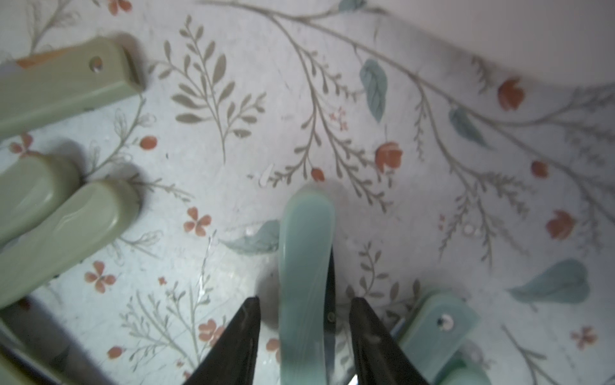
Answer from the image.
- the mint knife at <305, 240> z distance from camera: 87mm
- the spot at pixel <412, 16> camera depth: 85mm
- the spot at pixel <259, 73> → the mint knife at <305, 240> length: 67mm
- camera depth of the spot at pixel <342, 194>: 94mm
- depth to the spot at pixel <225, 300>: 101mm
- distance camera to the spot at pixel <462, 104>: 88mm
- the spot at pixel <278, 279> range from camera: 99mm
